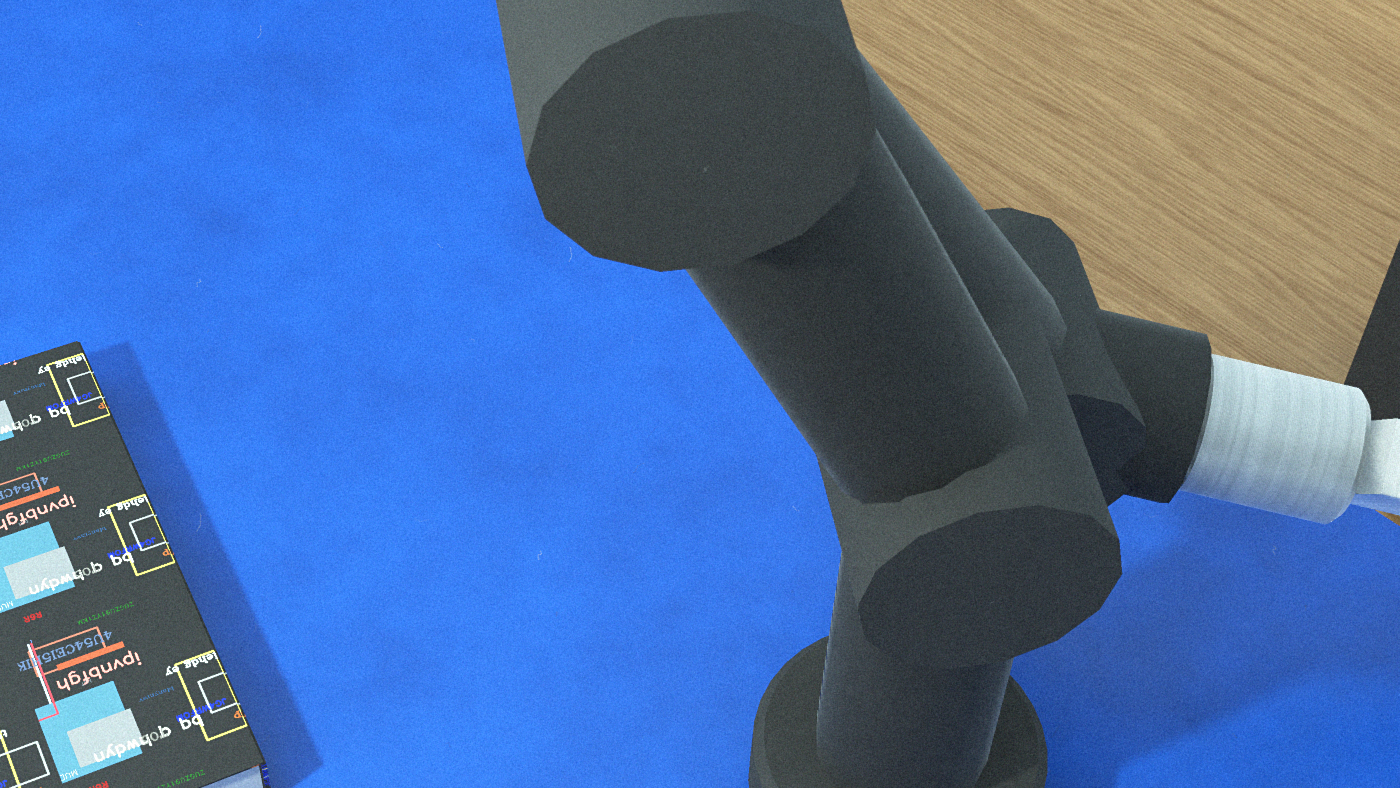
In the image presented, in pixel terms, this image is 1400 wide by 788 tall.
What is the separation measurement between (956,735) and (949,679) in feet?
0.124

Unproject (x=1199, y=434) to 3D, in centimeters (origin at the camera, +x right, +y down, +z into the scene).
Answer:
(18.1, 1.5, 84.7)

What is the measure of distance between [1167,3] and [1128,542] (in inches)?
69.62

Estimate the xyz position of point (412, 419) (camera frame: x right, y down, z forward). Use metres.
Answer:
(-0.125, 0.011, 1.018)

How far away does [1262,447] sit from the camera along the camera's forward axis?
84.6 centimetres

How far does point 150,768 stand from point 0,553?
122 millimetres

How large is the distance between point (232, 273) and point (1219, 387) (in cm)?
46.3

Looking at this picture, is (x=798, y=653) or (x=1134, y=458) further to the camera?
(x=798, y=653)

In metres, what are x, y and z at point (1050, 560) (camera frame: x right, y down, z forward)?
(0.109, 0.052, 0.723)

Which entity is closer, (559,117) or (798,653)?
(559,117)

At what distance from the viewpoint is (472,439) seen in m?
1.012

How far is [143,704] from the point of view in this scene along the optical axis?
884mm

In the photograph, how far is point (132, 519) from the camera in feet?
3.086

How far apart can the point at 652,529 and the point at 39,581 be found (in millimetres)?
249

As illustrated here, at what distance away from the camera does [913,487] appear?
70.7cm

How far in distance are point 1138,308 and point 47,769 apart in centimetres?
163.9

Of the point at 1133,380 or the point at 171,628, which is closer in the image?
the point at 1133,380

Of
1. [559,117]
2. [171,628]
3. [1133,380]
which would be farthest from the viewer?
[171,628]

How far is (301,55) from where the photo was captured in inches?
46.00

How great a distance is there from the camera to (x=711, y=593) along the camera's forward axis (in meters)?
0.964

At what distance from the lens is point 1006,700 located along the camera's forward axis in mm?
895

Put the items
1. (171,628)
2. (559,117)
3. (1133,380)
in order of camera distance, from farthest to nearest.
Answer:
(171,628) → (1133,380) → (559,117)

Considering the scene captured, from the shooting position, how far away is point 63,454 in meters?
0.961
